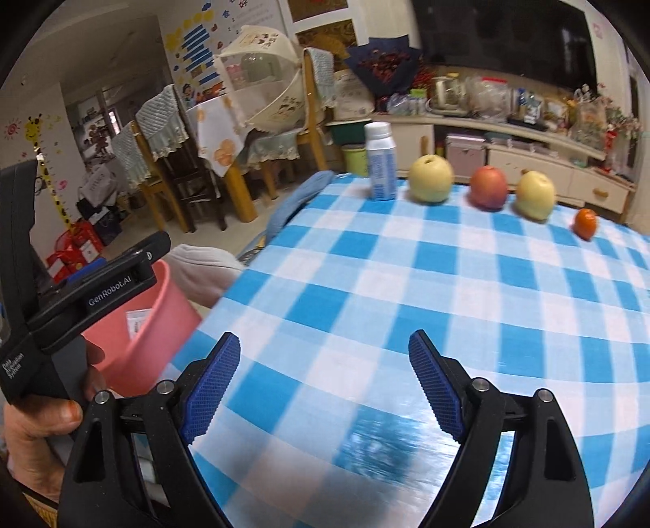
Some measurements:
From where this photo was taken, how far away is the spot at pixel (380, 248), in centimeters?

32.5 centimeters

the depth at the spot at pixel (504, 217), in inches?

12.8 inches

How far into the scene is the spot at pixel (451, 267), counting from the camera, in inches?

10.8 inches

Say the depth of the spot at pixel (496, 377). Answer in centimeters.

16.6 centimeters

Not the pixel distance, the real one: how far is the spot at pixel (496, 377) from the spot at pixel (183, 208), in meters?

1.782 meters

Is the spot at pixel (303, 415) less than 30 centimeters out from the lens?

Yes

